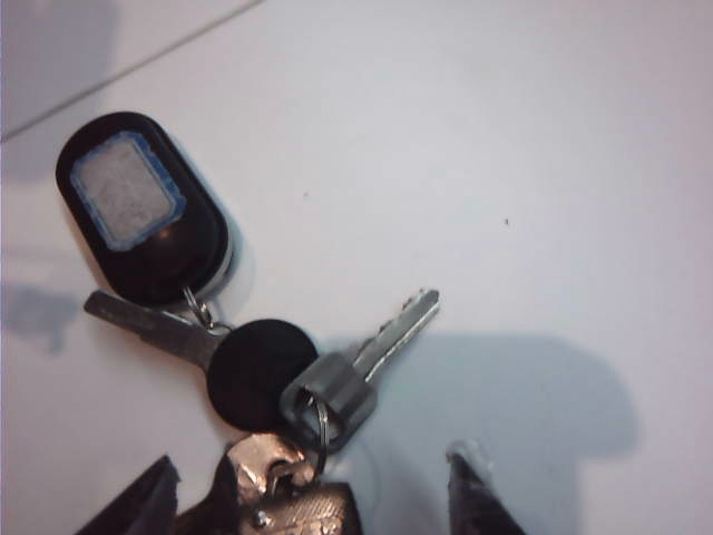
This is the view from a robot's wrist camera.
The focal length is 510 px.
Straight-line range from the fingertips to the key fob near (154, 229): 78 mm.
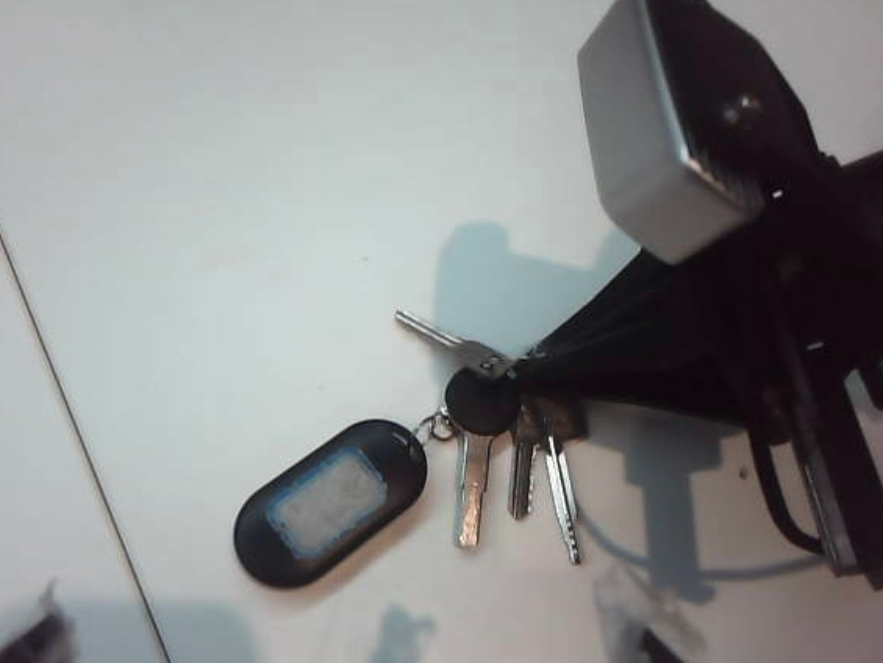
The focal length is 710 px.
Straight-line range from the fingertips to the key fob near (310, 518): 132 mm.
